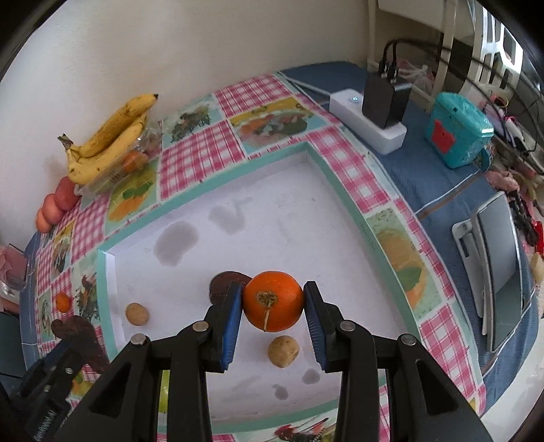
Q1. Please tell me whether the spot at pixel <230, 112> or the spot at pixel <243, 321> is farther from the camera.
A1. spot at pixel <230, 112>

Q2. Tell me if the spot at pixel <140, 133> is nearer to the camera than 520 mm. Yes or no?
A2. yes

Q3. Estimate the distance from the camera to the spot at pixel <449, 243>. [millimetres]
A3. 166

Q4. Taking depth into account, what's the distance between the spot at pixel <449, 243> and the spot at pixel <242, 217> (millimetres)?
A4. 231

